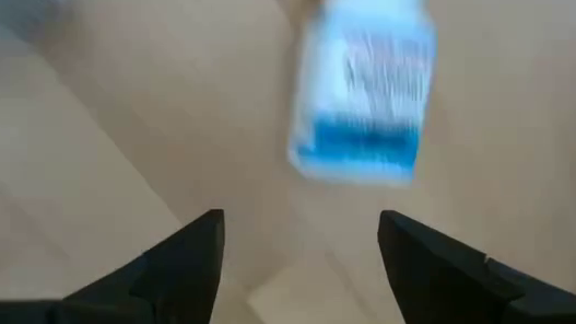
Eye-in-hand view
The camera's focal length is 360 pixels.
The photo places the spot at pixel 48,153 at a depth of 14 centimetres.
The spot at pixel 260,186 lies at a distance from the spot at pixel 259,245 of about 3 centimetres.
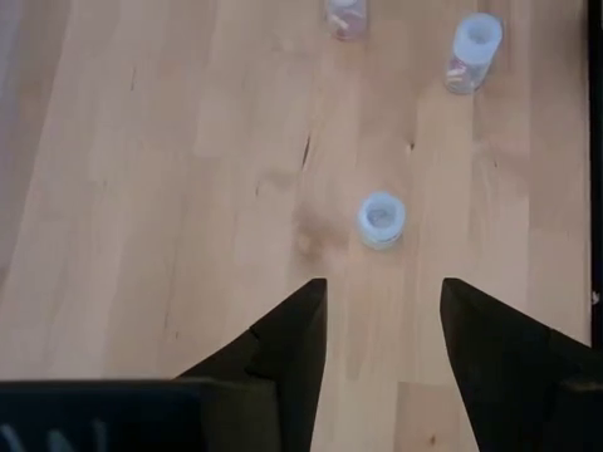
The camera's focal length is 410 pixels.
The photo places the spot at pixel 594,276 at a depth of 30 centimetres.
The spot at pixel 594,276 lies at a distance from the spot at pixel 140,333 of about 37 centimetres.
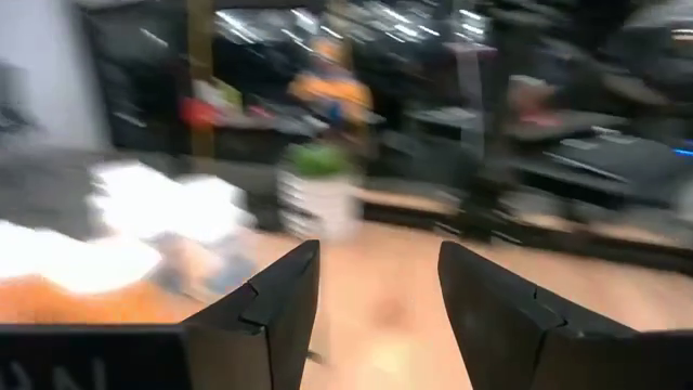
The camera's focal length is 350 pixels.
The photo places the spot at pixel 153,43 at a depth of 282 centimetres.
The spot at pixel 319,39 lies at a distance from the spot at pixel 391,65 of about 54 centimetres.
